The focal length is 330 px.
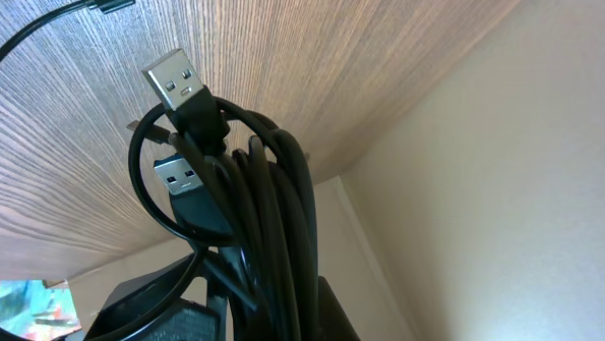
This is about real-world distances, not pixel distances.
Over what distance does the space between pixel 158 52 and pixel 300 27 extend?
4.38 inches

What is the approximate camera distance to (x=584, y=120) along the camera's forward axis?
383mm

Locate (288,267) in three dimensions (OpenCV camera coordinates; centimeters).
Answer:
(-0.3, 2.1, 7.1)

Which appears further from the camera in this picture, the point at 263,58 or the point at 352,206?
the point at 352,206

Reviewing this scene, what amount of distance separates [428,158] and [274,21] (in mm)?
493

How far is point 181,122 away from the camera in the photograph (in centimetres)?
10.5

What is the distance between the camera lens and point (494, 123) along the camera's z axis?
49.2cm

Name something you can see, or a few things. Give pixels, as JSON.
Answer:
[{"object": "cables", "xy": [266, 194]}]

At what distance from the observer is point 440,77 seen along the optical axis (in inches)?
21.48

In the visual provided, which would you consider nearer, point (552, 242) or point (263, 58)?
point (263, 58)

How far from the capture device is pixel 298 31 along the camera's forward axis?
27.1 cm

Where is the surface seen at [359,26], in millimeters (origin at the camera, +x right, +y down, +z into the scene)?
(52, -131, 302)

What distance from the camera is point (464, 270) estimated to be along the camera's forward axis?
0.662 metres

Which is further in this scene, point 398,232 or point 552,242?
point 398,232

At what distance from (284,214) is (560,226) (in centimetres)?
52.3

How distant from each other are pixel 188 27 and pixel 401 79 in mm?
342

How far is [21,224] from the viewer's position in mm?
390

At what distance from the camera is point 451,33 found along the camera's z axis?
1.307 feet
